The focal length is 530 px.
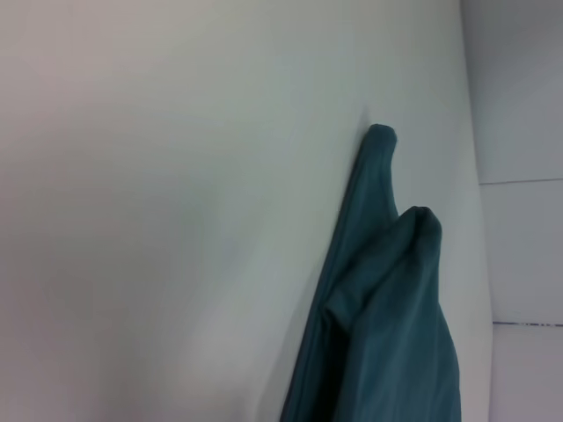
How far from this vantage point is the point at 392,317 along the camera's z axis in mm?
269

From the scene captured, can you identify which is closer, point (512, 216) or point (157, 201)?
point (157, 201)

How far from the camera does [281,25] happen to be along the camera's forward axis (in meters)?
0.228

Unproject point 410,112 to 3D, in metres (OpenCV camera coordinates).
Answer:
(0.118, -0.090, 0.472)

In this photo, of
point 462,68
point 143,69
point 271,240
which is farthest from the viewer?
point 462,68

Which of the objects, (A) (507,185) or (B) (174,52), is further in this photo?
(A) (507,185)

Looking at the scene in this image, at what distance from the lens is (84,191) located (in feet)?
0.402

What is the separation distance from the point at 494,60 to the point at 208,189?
0.844 metres

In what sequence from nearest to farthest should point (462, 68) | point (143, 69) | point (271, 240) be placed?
point (143, 69) < point (271, 240) < point (462, 68)

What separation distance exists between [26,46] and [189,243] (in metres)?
0.070

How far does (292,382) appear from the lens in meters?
0.220

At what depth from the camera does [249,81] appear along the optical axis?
0.653 ft

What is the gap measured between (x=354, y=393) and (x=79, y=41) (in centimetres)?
17.6

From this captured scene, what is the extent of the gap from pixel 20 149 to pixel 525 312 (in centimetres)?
122.4

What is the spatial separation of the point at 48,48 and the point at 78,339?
6.3 cm

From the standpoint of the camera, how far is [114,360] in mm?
129

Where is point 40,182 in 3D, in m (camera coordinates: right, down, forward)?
(-0.049, -0.007, 0.112)

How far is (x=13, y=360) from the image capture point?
0.342 ft

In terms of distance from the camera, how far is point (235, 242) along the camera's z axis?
0.603 feet

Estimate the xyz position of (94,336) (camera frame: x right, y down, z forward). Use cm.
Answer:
(-4.1, 2.8, 12.3)

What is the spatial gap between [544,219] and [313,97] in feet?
2.964

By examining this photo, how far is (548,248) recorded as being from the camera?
3.451ft

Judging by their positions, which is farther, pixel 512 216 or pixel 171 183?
pixel 512 216
